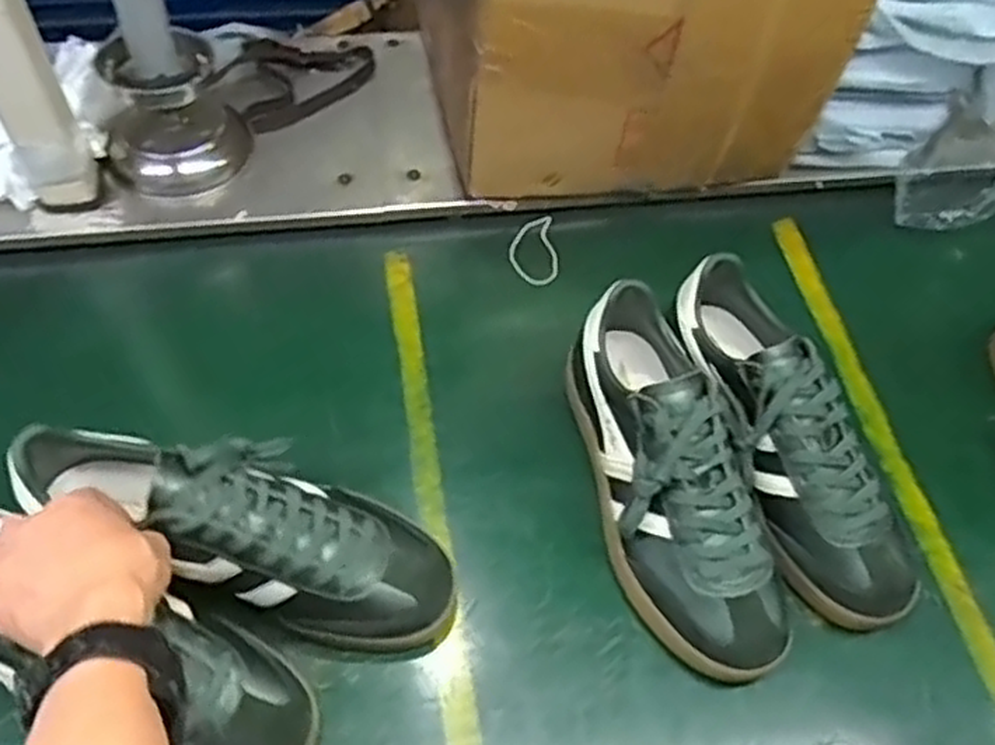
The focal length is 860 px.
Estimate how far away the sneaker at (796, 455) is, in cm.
60.5
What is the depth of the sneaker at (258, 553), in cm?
54.0
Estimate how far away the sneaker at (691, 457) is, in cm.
57.7
